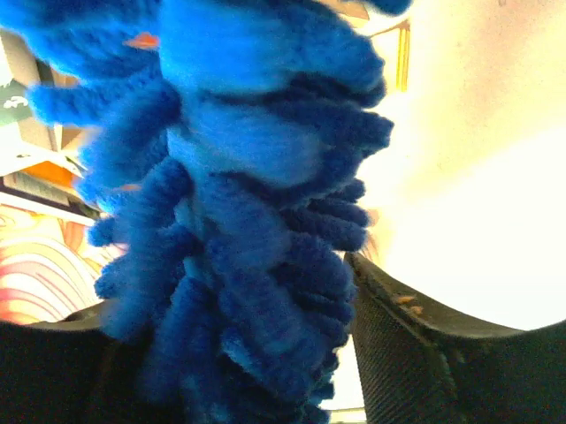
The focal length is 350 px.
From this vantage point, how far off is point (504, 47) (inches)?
About 9.5 in.
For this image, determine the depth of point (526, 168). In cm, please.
Roughly 24.1 cm.
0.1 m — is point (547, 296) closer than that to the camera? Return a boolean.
False
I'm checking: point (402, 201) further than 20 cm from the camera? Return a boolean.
True
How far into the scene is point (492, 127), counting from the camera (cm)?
About 25.4 cm.
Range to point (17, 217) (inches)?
That's 32.3 in.
